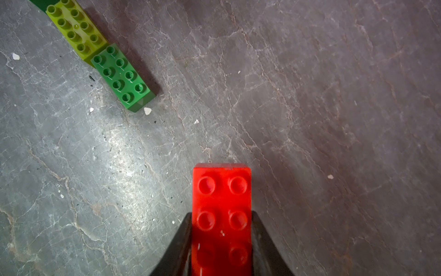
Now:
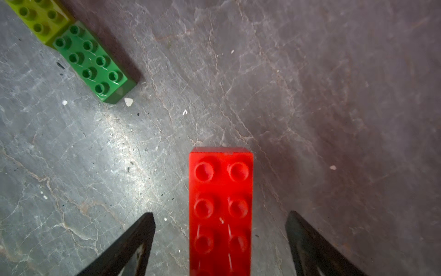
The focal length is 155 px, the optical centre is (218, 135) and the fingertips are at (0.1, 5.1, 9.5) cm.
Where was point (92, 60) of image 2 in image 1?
[122, 74]
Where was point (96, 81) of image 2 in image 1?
[123, 91]
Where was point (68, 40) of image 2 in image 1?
[104, 57]
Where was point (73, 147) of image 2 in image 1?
[93, 149]
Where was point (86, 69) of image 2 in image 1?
[116, 81]
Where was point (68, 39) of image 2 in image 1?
[104, 57]
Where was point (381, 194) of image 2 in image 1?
[377, 204]
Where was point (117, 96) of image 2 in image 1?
[137, 106]
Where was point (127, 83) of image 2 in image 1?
[148, 94]
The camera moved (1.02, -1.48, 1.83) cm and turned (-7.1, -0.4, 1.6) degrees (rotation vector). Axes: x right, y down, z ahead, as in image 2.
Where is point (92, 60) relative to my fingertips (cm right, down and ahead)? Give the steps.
Same point in image 1: (122, 74)
Lens distortion: small
Without the rotation = (122, 74) rotated by (7.1, 0.4, -1.6) degrees = (116, 54)
Disparity in x = 116 − 92 = 24 px
Pixels from centre = 116 − 218 = -102 px
Depth = (focal length × move right − pixels from centre × move ahead) / disparity = (155 × 1.02 − (-102) × 1.83) / 24 = (158.1 − (-186.66)) / 24 = 344.76 / 24 = 14.4 cm
Right of the camera ≈ -11.7 cm
Down from the camera ≈ -6.4 cm
From the fingertips = (right, down, depth) − fingertips = (-11.7, -6.4, 14.4) − (0.1, 5.1, 9.5) = (-11.8, -11.5, 4.9) cm
Between the fingers? no
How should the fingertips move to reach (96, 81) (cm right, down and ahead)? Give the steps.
Same point in image 1: (123, 91)
Lens distortion: small
Without the rotation = (123, 91) rotated by (7.1, 0.4, -1.6) degrees = (119, 72)
Disparity in x = 119 − 96 = 23 px
Pixels from centre = 119 − 218 = -99 px
Depth = (focal length × move right − pixels from centre × move ahead) / disparity = (155 × 1.02 − (-99) × 1.83) / 23 = (158.1 − (-181.17)) / 23 = 339.27 / 23 = 14.8 cm
Right of the camera ≈ -11.7 cm
Down from the camera ≈ -4.8 cm
From the fingertips = (right, down, depth) − fingertips = (-11.7, -4.8, 14.8) − (0.1, 5.1, 9.5) = (-11.8, -9.9, 5.3) cm
Between the fingers? no
